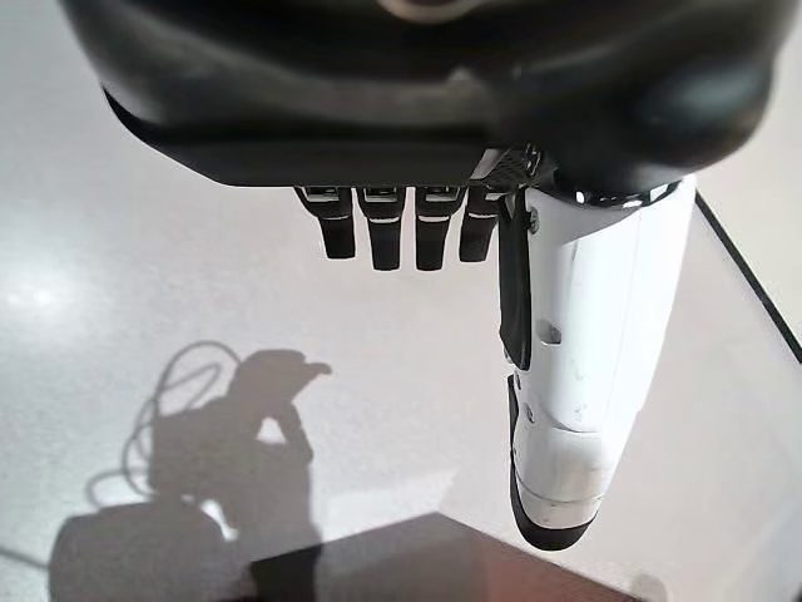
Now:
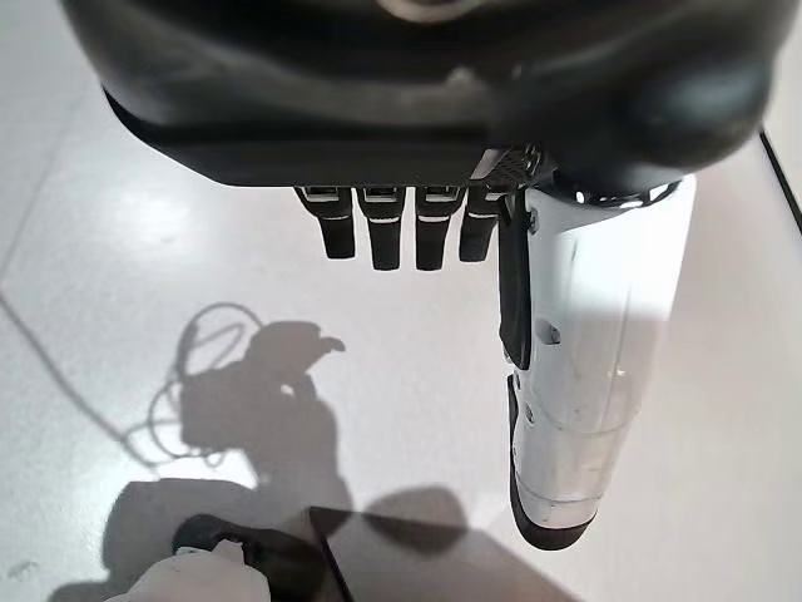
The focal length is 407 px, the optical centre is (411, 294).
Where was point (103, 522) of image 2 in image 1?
out of view
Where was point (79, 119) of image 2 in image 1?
out of view
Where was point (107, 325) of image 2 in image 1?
out of view
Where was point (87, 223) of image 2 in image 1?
out of view
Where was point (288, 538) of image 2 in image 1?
out of view
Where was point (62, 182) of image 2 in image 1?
out of view
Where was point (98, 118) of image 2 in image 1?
out of view
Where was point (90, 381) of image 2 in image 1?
out of view
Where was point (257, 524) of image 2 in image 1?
out of view
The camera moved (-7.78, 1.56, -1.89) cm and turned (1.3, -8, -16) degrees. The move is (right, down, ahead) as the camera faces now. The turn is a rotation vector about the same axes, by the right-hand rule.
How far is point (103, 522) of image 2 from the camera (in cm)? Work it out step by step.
Same point in image 1: out of view, so can't triangulate
Estimated depth ≈ 42.6 cm
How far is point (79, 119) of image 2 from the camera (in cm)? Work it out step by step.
Same point in image 1: out of view, so can't triangulate
Estimated depth ≈ 55.9 cm
